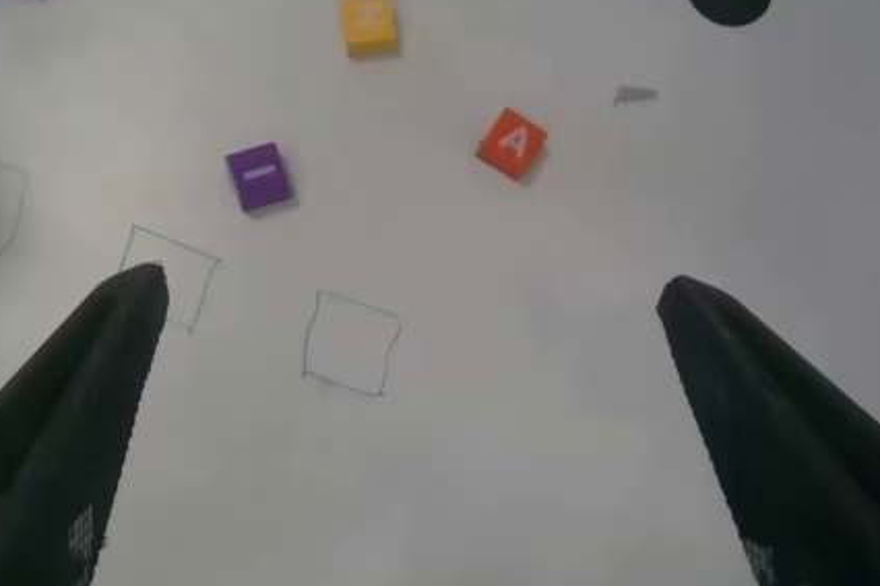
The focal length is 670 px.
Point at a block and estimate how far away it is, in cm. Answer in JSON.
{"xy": [511, 149], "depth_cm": 38.6}
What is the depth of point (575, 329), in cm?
39.0
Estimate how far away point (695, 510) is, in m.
0.380
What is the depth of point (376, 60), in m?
0.403
